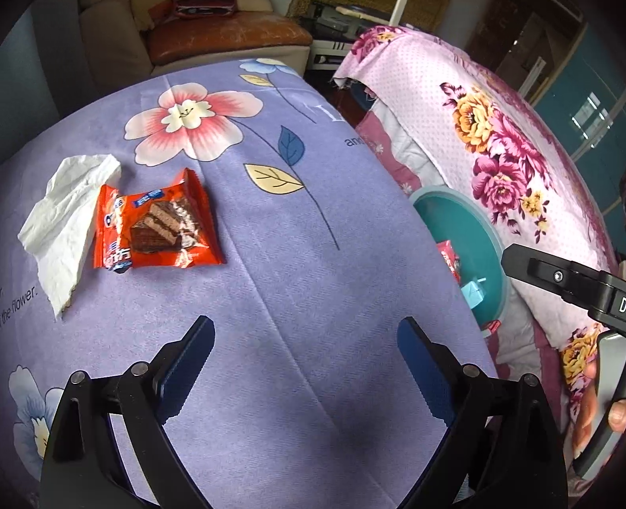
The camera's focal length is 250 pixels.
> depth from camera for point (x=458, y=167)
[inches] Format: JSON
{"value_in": 17.1}
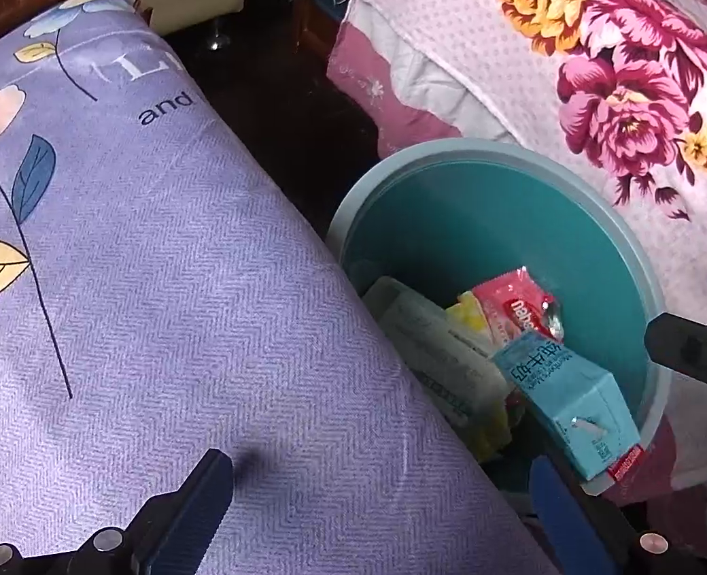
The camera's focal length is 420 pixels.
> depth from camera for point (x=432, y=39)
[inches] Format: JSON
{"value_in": 15.9}
